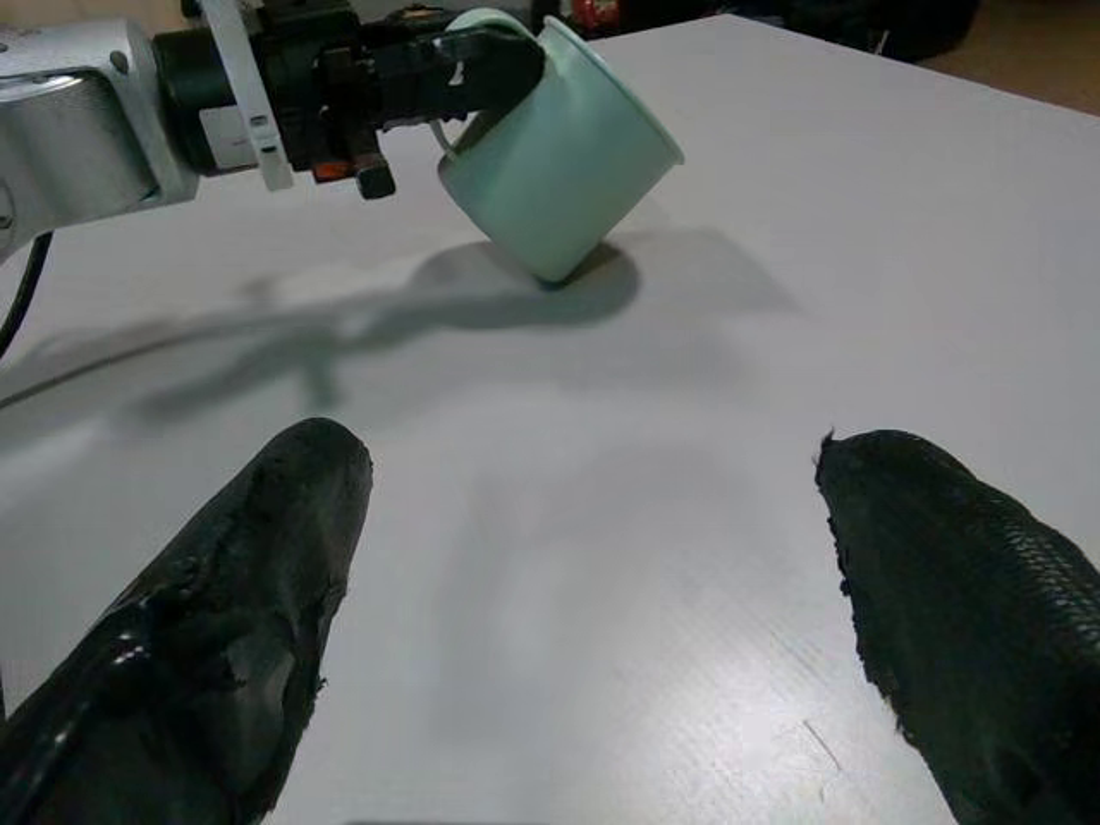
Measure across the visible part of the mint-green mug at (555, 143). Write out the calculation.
True span ≈ 8.4 cm
Opposite edges: (476, 223), (618, 81)
Span in the image = √((618 − 476)² + (223 − 81)²) = 201 px
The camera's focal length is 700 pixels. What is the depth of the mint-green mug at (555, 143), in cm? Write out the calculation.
Depth = focal length × true span / span in the image = 700 × 8.4 / 201 = 29.3 cm
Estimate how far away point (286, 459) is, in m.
0.083
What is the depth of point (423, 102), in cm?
26.5
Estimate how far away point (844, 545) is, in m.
0.093
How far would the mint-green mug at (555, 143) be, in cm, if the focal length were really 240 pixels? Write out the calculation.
Depth = focal length × true span / span in the image = 240 × 8.4 / 201 = 10.0 cm
